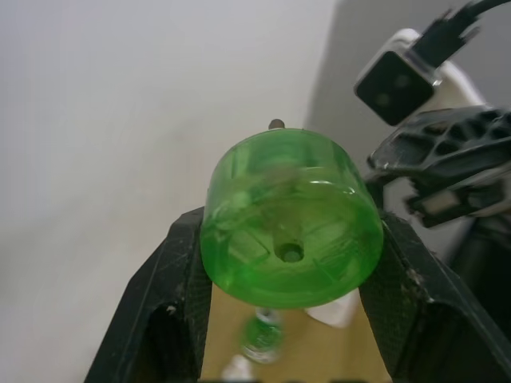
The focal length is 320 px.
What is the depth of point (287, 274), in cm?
7.3
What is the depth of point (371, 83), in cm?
19.1
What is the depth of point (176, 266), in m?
0.066
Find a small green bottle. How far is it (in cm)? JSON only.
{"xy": [291, 234], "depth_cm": 6.8}
